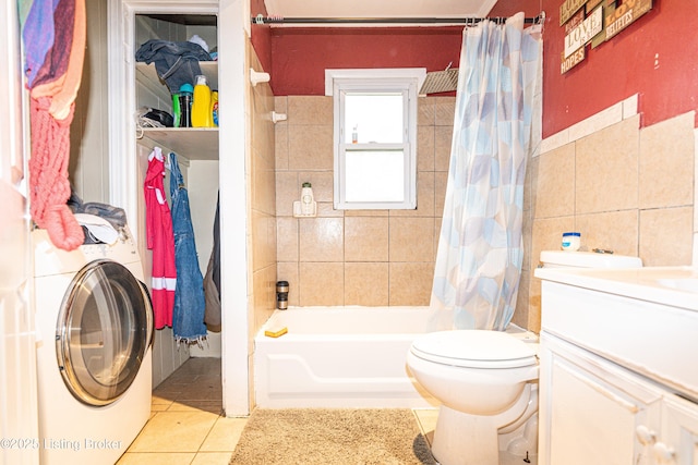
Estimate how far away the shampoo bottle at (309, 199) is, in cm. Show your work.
Opposite edges: (308, 182), (308, 216)
Actual size: about 24.1 cm
Size in pixels = 216 - 182 = 34 px
Focal length: about 350 px
Depth = focal length * actual size / size in pixels = 350 * 24.1 / 34 = 248.1 cm
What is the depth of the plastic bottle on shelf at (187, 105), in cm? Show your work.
Opposite edges: (186, 83), (184, 127)
Actual size: about 24.1 cm
Size in pixels = sqrt((186 - 184)^2 + (127 - 83)^2) = 44 px
Depth = focal length * actual size / size in pixels = 350 * 24.1 / 44 = 191.7 cm
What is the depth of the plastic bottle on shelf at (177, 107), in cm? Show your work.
Opposite edges: (176, 93), (177, 127)
Actual size: about 19.1 cm
Size in pixels = sqrt((177 - 176)^2 + (127 - 93)^2) = 34 px
Depth = focal length * actual size / size in pixels = 350 * 19.1 / 34 = 196.6 cm
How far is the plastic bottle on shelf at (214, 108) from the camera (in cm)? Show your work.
Opposite edges: (214, 90), (215, 126)
Actual size: about 20.0 cm
Size in pixels = sqrt((215 - 214)^2 + (126 - 90)^2) = 36 px
Depth = focal length * actual size / size in pixels = 350 * 20.0 / 36 = 194.4 cm
